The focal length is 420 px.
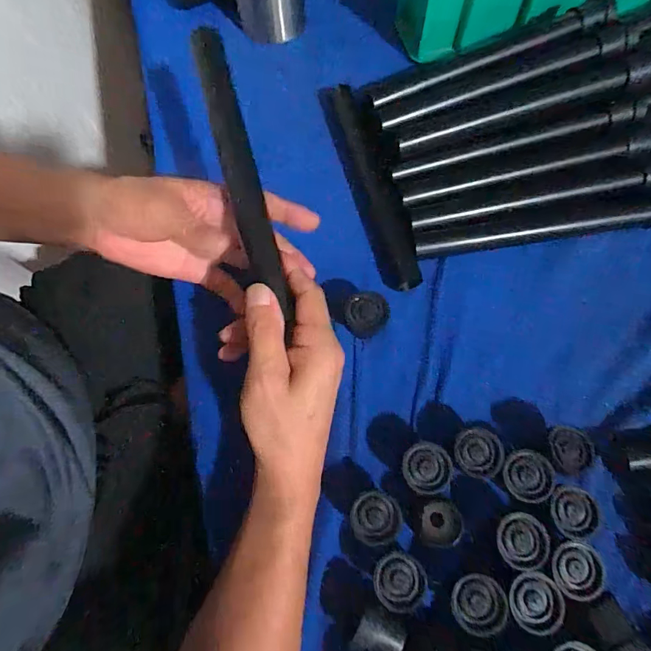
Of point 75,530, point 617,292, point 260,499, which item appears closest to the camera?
point 260,499

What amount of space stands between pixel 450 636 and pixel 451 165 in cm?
37.1

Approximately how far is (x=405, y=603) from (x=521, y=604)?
0.241ft

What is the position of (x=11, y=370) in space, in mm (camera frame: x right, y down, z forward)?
(-236, 34, 317)

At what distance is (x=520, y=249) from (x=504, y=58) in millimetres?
183

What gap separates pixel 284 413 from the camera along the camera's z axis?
0.841 feet

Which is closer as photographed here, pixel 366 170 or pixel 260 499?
pixel 260 499

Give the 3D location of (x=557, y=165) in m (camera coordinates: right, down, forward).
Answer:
(0.215, -0.148, 0.391)

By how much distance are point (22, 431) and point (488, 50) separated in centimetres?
51.3

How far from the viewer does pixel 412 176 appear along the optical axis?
1.288ft

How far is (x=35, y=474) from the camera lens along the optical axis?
0.30 m

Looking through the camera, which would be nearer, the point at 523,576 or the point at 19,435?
the point at 523,576

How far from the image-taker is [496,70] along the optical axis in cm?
39.0

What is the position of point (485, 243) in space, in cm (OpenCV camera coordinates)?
(14.1, -7.3, 37.3)

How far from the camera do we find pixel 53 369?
0.34 m

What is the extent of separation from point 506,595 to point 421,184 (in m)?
0.33

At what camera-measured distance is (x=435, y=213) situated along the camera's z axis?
38.1 cm

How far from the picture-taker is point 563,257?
1.221ft

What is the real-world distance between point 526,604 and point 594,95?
1.377ft

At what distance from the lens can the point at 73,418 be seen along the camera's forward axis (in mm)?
347

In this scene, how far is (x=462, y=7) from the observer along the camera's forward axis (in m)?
0.41

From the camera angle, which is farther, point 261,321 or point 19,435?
point 19,435

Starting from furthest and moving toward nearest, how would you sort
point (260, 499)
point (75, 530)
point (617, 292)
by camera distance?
point (617, 292), point (75, 530), point (260, 499)
